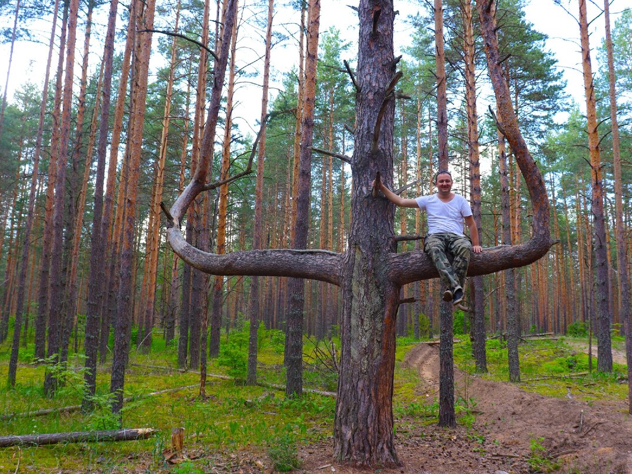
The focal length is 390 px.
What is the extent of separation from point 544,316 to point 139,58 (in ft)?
116

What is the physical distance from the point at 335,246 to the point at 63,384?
88.5 feet

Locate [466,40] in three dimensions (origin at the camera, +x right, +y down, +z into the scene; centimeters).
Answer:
(475, -619, 1239)

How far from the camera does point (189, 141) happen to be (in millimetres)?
19386

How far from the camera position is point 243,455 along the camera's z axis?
5089mm

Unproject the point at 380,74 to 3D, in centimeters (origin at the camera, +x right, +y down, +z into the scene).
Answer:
(80, -202, 487)

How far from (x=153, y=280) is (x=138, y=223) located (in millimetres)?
9498

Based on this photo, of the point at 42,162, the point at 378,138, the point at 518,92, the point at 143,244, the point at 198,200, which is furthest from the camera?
the point at 143,244

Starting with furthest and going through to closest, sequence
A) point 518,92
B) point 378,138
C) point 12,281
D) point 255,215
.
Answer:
point 12,281 > point 518,92 > point 255,215 > point 378,138

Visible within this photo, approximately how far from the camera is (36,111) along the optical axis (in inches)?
992

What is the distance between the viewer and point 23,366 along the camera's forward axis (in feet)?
47.5

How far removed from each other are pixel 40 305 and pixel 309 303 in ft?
84.6

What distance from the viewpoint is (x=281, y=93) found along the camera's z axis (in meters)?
14.4

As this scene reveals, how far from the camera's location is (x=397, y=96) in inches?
195

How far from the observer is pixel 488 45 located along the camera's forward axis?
431 centimetres

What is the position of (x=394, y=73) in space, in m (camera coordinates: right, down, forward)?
(1.01, -2.10, 5.06)

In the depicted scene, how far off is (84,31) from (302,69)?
8.09 meters

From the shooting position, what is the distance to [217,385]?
10.9 m

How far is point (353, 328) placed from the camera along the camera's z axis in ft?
14.8

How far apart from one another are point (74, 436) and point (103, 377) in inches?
276

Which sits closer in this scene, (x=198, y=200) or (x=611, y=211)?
(x=198, y=200)

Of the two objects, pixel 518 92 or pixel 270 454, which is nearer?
pixel 270 454

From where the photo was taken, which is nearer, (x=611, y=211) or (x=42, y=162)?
(x=42, y=162)
